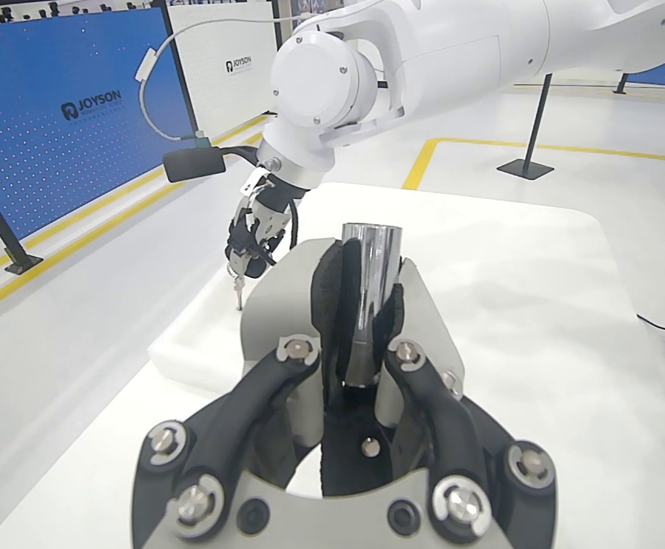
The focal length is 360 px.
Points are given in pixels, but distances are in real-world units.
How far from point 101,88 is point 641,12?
99.33 inches

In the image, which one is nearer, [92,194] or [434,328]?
[434,328]

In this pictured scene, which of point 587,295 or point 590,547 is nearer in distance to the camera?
point 590,547

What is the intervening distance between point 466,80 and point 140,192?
8.696 feet

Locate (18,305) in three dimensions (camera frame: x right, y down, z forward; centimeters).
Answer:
(-143.3, 14.1, 155.4)

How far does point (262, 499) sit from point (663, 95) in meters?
5.805

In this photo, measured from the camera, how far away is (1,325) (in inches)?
57.16

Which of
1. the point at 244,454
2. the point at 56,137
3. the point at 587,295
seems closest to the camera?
the point at 244,454

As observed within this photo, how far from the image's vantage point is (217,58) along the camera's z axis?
2789mm

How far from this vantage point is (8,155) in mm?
1645

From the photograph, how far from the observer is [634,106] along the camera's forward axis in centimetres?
349.5

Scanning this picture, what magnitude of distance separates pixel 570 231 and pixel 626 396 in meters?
0.349

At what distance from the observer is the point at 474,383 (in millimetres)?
408

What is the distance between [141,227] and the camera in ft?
6.741

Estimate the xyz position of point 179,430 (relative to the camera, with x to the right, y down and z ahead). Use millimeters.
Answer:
(-33, 34, 77)

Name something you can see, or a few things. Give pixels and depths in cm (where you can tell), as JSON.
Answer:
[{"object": "small key", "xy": [238, 288]}, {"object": "chrome cylinder", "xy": [374, 242], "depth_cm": 11.2}]

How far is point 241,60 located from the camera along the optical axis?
3.082 m

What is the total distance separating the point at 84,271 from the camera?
172.7 cm
